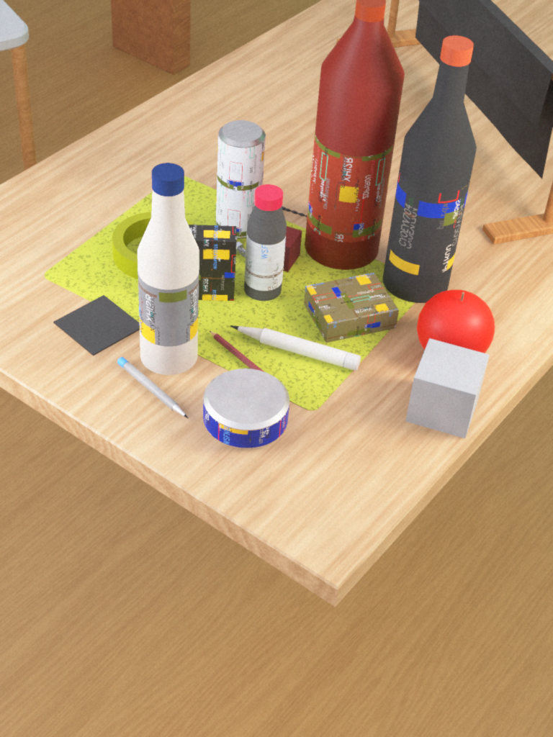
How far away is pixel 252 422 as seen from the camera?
1.138 m

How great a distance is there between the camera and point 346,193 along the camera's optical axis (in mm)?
1298

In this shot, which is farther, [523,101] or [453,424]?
[523,101]

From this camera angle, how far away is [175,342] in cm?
119.9

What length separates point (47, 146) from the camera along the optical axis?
9.311ft

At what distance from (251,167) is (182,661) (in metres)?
0.854

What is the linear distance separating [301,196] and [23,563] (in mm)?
846

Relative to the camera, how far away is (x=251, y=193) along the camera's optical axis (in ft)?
4.455

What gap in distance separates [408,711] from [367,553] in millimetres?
808

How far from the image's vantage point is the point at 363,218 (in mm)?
1324

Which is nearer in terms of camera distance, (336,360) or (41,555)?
(336,360)

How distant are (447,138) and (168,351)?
14.00 inches

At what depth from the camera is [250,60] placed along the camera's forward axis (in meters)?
1.710

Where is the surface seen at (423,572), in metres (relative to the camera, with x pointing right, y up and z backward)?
(0.246, -0.342, -1.985)

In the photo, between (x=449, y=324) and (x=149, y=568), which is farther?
(x=149, y=568)

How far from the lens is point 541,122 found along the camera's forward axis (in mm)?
1440

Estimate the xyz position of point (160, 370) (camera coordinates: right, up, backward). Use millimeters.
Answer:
(-119, -2, -1224)
